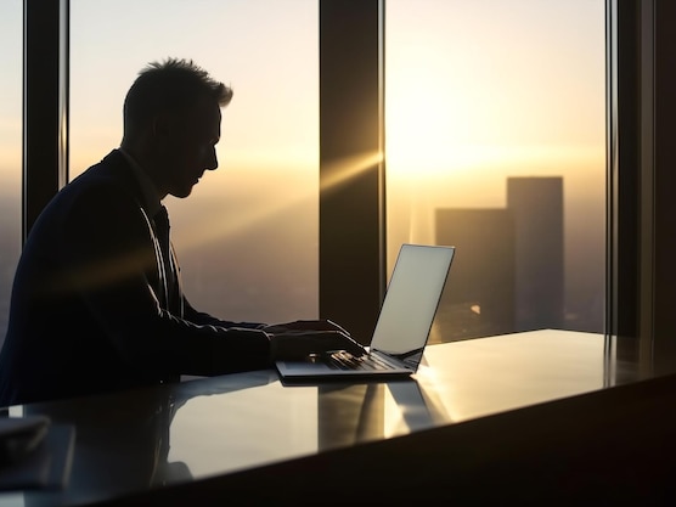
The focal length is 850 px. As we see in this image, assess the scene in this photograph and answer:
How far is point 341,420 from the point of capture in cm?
126

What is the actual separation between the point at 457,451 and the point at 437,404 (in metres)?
0.10

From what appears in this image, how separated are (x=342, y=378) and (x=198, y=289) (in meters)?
1.19

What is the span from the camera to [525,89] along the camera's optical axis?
127 inches

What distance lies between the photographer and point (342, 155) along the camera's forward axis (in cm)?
284

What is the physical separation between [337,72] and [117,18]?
0.73 m

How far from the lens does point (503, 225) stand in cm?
323

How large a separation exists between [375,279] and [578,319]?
1057 millimetres

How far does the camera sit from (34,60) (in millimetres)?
2421

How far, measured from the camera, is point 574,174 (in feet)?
11.2

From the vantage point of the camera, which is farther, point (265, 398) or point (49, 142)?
point (49, 142)

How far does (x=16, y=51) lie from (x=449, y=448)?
5.95 feet

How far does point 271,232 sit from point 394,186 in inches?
18.4

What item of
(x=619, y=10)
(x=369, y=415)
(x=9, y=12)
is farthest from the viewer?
(x=619, y=10)

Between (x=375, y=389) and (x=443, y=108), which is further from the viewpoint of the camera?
(x=443, y=108)

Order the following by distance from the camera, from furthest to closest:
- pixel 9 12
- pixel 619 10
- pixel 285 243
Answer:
pixel 619 10 > pixel 285 243 > pixel 9 12

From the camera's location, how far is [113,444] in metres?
1.09

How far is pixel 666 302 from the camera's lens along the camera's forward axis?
137 inches

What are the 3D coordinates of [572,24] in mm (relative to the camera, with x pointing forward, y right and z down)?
(3364, 927, -905)

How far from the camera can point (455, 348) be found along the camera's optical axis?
2.08 m

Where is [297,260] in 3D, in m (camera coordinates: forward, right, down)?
(2.85, -0.14, 0.02)

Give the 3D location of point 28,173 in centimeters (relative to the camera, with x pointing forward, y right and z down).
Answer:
(243, -89, -23)
